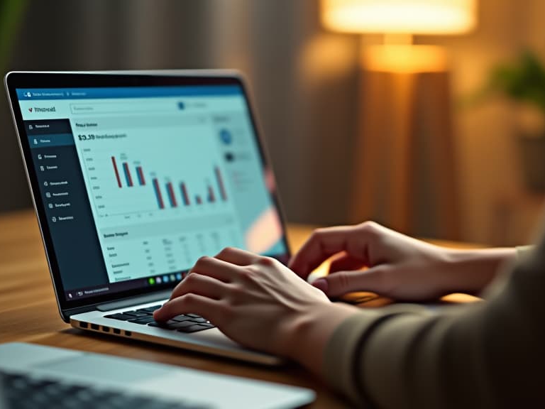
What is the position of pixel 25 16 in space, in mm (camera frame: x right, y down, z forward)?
(-857, -652, 3170)

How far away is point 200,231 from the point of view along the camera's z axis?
1.07m

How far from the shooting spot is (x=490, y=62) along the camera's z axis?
3.10 metres

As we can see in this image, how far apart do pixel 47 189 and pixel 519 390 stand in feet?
1.75

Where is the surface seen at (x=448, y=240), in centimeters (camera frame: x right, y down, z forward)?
(54, 11, 281)

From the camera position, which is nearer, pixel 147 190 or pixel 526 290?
pixel 526 290

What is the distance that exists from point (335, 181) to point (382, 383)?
99.6 inches

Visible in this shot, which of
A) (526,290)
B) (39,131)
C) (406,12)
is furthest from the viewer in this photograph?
(406,12)

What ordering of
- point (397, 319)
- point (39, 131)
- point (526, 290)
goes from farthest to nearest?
point (39, 131) → point (397, 319) → point (526, 290)

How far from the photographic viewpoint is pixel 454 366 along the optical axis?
0.57 meters

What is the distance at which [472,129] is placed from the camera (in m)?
3.17

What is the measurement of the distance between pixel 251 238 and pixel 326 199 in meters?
1.98

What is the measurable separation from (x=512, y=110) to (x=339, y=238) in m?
2.25

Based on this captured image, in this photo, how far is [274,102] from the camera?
117 inches

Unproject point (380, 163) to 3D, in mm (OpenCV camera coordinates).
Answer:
(337, -127, 2830)

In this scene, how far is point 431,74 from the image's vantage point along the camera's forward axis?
9.02ft

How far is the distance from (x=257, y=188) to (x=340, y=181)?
1968mm

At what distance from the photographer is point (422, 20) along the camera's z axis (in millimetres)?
2680

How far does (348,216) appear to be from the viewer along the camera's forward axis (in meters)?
3.14

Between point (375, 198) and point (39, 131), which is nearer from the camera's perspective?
point (39, 131)

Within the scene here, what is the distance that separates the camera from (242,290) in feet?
2.55

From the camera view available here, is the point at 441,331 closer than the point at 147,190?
Yes

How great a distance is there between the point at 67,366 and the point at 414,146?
2.21m
